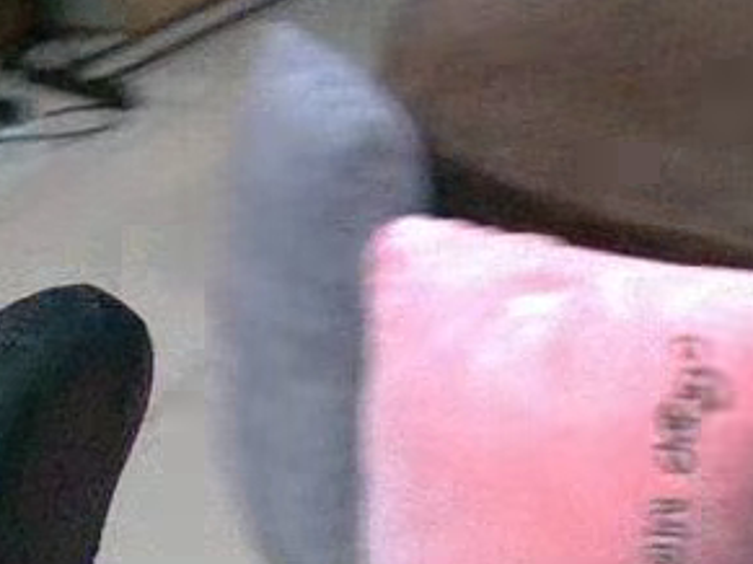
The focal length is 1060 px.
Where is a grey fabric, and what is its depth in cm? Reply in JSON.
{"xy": [327, 161], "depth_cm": 61.2}
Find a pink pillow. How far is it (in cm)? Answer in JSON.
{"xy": [586, 446], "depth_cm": 48.5}
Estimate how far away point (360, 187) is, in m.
0.613
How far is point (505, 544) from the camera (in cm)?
51.1
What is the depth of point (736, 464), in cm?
46.1
